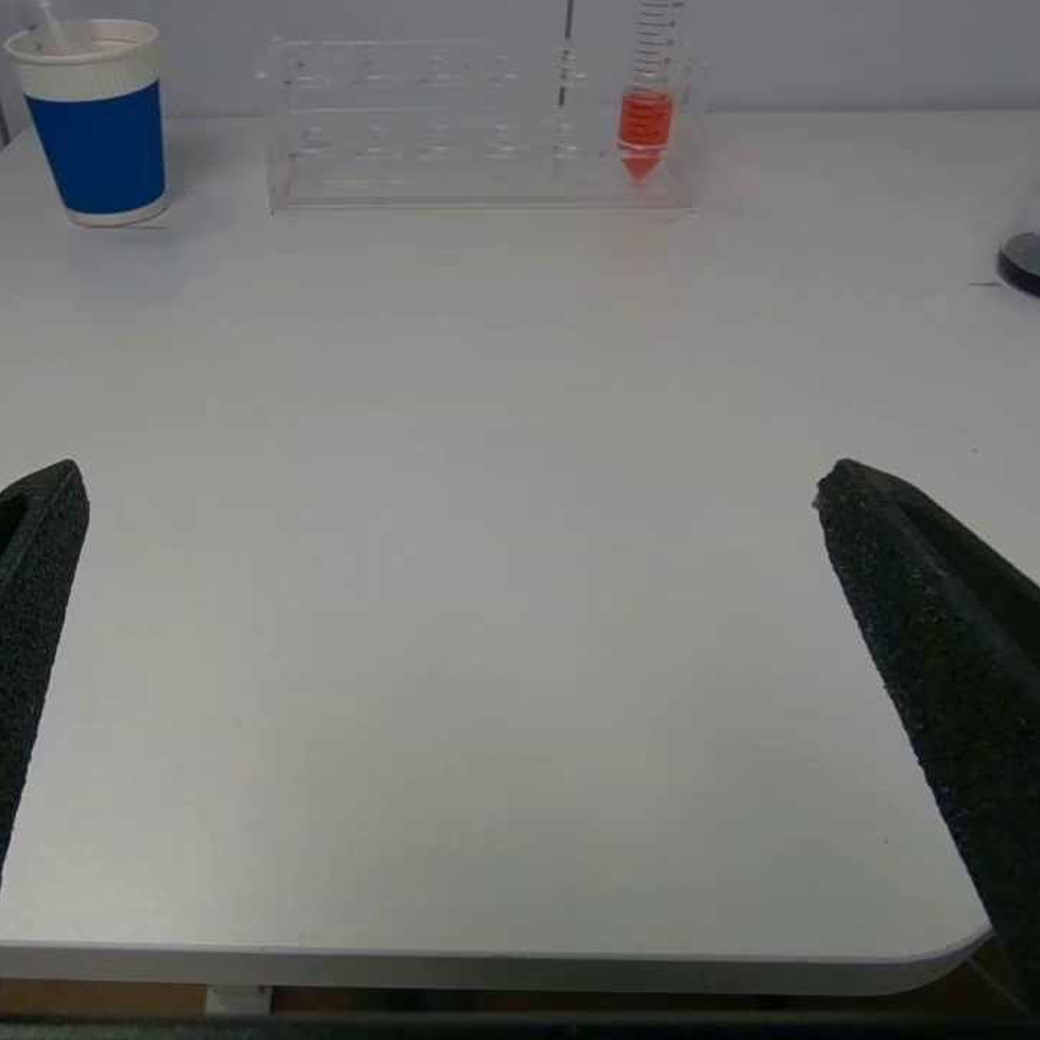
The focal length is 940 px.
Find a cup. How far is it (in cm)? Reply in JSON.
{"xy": [85, 59], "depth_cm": 46.3}
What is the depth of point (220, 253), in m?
0.488
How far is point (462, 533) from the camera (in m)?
0.316
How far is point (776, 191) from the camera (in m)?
0.528
